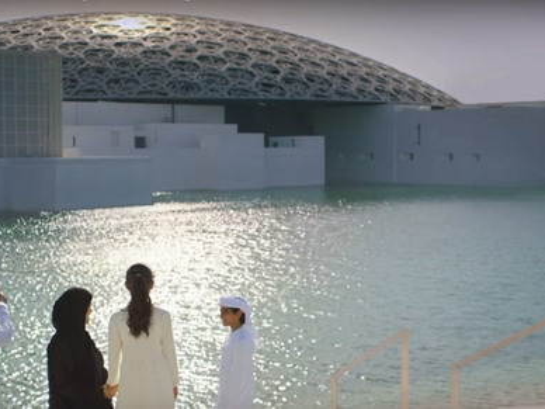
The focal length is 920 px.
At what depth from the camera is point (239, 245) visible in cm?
1897

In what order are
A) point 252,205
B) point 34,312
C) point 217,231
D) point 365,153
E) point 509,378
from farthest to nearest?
point 365,153 > point 252,205 > point 217,231 > point 34,312 > point 509,378

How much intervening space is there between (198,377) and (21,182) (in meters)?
21.4

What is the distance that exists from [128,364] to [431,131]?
4007cm

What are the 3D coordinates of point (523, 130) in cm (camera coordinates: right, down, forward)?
(1122, -333, 4113)

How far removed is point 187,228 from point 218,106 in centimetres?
2245

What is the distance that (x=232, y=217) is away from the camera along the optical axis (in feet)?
84.3

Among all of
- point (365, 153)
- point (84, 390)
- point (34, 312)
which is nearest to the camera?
point (84, 390)

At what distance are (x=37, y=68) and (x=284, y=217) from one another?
34.1 feet

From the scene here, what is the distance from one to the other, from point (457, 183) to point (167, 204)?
1754cm

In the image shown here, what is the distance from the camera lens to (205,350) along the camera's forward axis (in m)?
9.84

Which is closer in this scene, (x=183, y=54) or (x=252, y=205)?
(x=252, y=205)

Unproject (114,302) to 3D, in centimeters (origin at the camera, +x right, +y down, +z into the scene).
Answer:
(-215, 134, 1256)

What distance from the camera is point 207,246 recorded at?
742 inches

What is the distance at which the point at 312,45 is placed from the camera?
168 ft

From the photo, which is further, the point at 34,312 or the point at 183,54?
the point at 183,54

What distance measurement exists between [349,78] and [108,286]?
1366 inches

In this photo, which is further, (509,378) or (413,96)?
(413,96)

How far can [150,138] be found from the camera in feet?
129

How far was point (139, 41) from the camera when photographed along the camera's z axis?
45458 mm

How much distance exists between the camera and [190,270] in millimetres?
15527

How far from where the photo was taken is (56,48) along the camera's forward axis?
44205 mm

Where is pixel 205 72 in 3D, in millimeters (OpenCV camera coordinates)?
(-3149, -6232, 43494)
